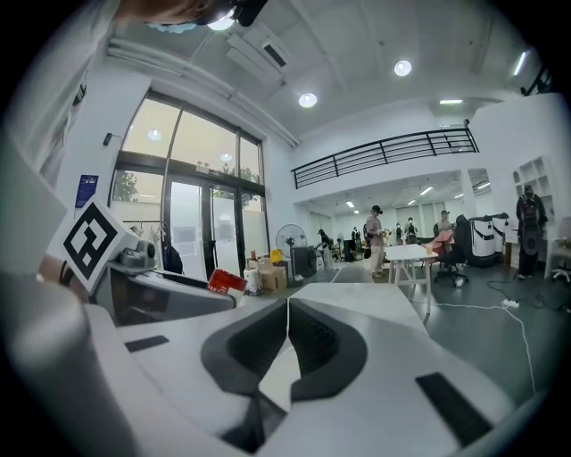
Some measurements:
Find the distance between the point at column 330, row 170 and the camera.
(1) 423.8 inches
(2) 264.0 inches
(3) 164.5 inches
3
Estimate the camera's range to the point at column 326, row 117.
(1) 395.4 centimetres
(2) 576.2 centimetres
1
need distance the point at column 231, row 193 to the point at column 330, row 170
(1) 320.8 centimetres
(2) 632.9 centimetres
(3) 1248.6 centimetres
1
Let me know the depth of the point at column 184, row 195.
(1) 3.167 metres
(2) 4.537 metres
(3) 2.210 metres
3
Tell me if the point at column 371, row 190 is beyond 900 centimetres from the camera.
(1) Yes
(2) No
2
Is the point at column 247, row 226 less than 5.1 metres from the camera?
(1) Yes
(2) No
1
